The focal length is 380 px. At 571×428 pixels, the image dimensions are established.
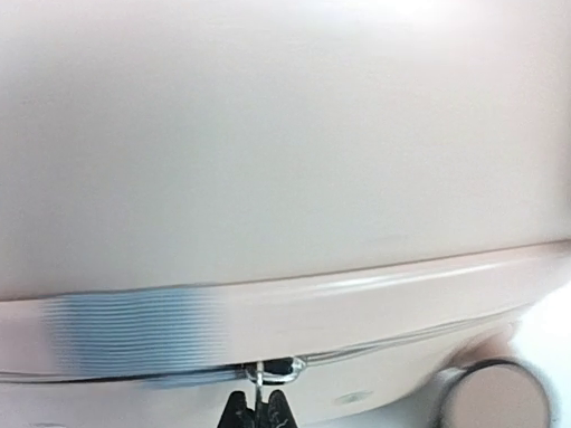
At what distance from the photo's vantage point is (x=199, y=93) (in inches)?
2.46

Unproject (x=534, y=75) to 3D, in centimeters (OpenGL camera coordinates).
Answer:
(6.0, 3.3, -7.4)

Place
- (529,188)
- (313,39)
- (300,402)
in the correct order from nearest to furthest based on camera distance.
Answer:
(313,39)
(529,188)
(300,402)

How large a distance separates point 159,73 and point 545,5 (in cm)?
8.6

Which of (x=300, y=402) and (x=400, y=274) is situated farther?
(x=300, y=402)

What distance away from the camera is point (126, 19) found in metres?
0.054

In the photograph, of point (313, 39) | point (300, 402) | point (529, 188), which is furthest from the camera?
point (300, 402)

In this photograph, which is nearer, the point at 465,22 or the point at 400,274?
the point at 465,22

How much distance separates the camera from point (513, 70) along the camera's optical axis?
0.072 metres

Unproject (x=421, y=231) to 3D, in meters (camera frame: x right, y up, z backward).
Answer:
(0.031, -0.004, -0.082)

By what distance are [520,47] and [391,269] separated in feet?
0.199

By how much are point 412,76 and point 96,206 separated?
2.53 inches

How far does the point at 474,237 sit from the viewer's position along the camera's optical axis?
0.086m

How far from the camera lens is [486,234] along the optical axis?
86mm

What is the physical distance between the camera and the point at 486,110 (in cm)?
6.6

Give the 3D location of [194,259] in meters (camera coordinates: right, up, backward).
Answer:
(-0.019, -0.009, -0.077)

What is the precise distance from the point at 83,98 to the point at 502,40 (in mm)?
85

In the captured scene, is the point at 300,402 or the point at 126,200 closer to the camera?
the point at 126,200

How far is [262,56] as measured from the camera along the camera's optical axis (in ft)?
0.199

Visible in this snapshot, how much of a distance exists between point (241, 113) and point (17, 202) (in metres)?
0.050

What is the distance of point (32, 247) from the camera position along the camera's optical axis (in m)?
0.069

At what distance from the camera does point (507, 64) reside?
0.071 metres

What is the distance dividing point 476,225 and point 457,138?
2.6 centimetres
